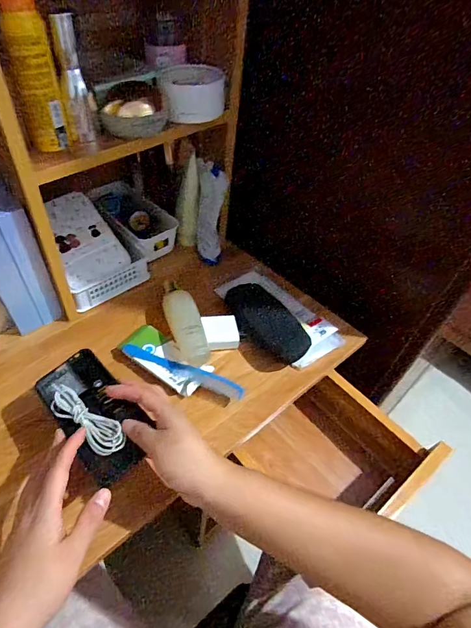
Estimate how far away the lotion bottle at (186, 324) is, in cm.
54.3
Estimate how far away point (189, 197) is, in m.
0.627
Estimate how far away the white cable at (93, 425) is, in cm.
40.3
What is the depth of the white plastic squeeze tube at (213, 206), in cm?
62.5
